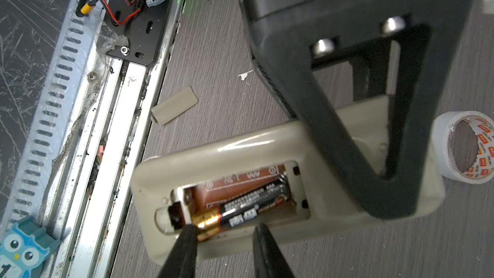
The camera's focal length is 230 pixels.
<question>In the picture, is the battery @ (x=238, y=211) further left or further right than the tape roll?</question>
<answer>left</answer>
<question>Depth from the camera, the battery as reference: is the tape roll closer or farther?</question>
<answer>farther</answer>
